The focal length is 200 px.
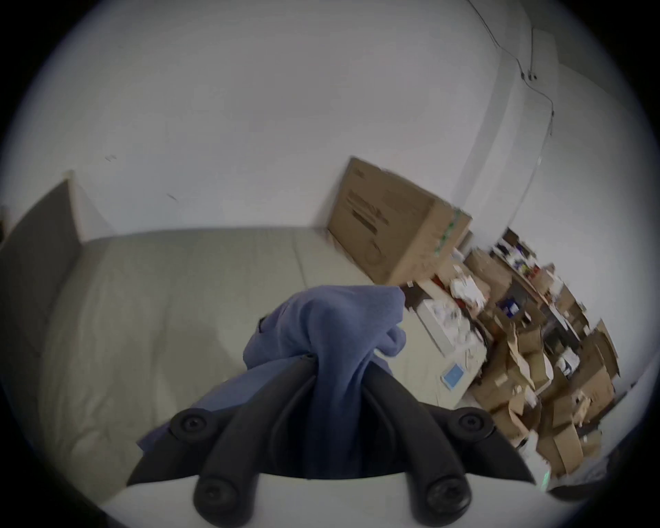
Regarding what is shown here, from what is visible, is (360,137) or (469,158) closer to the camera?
(360,137)

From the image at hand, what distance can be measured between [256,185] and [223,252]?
385 millimetres

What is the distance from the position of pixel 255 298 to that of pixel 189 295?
224mm

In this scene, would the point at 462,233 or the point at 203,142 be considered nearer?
the point at 203,142

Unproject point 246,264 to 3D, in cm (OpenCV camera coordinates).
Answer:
(-33.0, -0.1, 72.7)

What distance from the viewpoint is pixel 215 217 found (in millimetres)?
875

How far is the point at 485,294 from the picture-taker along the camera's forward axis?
119.6 cm

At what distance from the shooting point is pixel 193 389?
0.318 m

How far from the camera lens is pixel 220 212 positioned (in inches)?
34.26

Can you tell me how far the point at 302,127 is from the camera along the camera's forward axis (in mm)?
789

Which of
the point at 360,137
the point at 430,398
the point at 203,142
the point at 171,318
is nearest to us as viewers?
the point at 171,318

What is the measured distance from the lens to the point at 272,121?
2.317 feet

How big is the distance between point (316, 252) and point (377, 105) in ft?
3.015

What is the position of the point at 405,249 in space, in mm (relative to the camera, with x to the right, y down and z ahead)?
(314, -67, 782)

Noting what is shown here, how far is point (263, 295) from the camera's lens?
63.6 cm

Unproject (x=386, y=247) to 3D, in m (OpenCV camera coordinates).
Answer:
(0.255, -0.078, 0.863)

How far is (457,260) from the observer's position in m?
1.514

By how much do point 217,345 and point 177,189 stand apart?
733 mm

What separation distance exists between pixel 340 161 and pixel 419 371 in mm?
1094

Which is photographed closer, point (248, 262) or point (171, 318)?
point (171, 318)

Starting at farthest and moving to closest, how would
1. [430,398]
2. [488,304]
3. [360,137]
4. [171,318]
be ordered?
[488,304] → [360,137] → [430,398] → [171,318]

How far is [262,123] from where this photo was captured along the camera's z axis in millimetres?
694

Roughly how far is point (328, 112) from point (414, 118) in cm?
65.1
